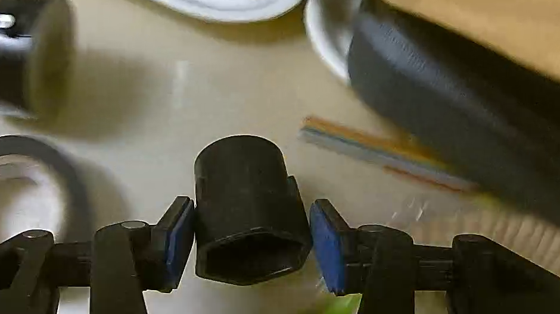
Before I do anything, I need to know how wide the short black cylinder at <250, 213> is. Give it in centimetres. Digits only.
3.0
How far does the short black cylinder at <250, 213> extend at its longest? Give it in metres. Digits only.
0.044
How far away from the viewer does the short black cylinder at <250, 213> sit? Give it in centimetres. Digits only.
11.2
